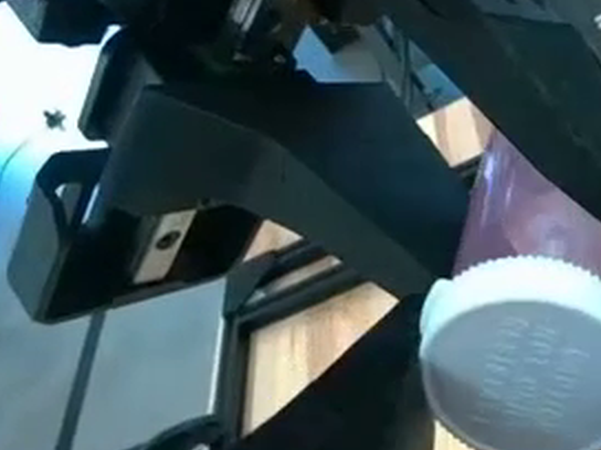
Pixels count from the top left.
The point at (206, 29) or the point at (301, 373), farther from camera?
the point at (301, 373)

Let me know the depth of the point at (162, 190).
0.135 metres

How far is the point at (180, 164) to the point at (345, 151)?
0.029 metres

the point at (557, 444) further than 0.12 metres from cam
no

